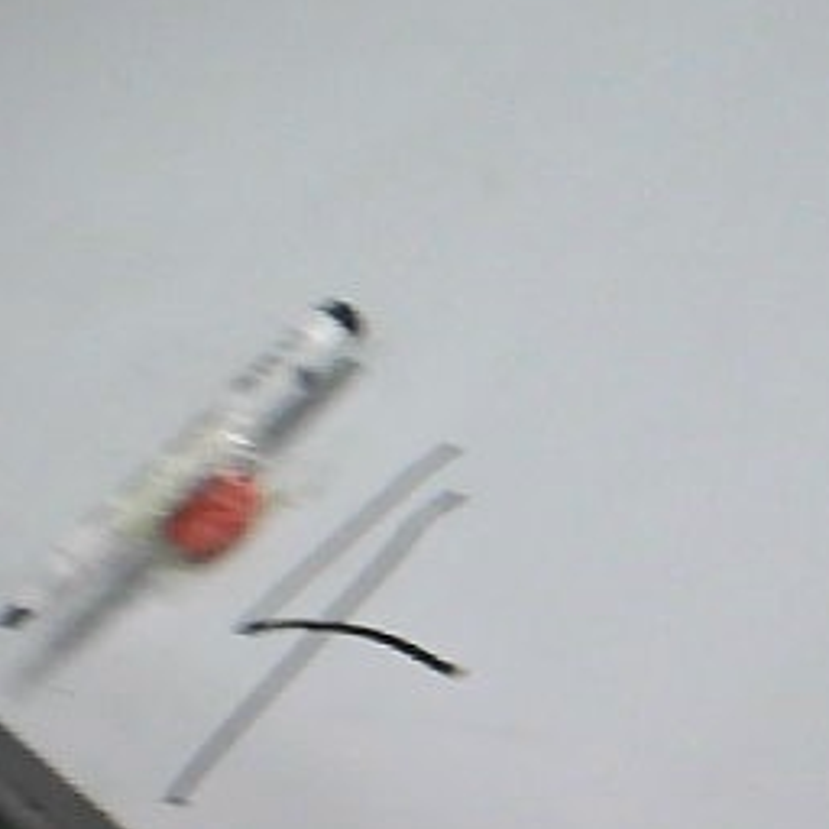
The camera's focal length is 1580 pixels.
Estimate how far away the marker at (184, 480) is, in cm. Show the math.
True size ≈ 12.0 cm
Edge pixels: (51, 608), (358, 315)
Size in pixels = √((358 - 51)² + (608 - 315)²) = 424 px
Distance = focal length × true size / size in pixels = 1580 × 12.0 / 424 = 44.7 cm
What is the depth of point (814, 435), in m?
0.363
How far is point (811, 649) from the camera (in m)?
0.332
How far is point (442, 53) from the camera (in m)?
0.527
